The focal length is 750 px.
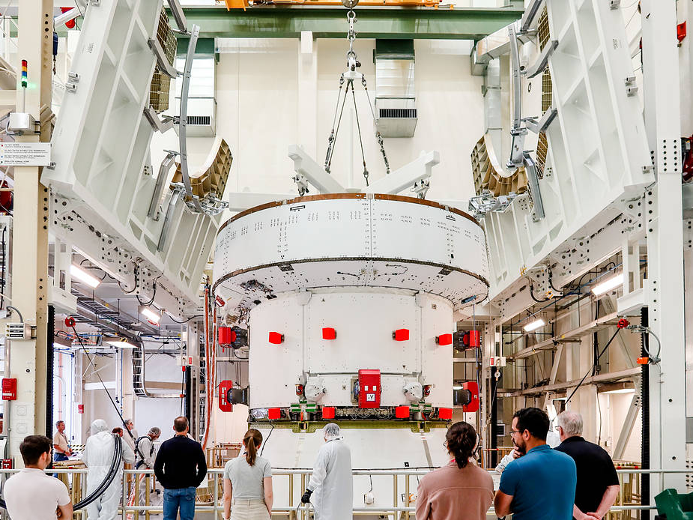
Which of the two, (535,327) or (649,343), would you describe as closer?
(649,343)

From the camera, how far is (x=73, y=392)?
1050 inches

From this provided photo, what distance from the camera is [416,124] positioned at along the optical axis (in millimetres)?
18480

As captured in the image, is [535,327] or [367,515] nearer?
[367,515]

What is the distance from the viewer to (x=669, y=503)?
6979mm

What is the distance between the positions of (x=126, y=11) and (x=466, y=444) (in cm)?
774

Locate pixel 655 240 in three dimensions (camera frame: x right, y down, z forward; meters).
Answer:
(3.28, -0.21, 7.90)

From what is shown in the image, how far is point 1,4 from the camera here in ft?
36.0

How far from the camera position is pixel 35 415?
7.94 metres

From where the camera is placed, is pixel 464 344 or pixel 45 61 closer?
pixel 45 61

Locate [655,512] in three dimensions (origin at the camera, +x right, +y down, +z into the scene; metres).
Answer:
(3.09, 2.51, 7.40)

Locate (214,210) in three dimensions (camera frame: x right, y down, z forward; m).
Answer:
(-2.26, -0.85, 12.81)

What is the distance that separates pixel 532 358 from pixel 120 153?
51.0ft

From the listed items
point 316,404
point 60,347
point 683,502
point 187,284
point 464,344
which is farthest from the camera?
point 60,347

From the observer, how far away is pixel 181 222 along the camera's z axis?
13.2 meters

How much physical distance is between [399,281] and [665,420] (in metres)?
3.82

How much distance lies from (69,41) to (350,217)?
42.4 feet

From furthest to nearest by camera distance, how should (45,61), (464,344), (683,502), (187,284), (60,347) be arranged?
(60,347) > (187,284) > (464,344) > (45,61) > (683,502)

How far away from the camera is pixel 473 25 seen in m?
18.3

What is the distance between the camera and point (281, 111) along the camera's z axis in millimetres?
18662

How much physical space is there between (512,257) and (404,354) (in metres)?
3.97

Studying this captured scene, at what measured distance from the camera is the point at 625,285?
8.61 m

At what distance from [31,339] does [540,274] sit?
26.2 feet
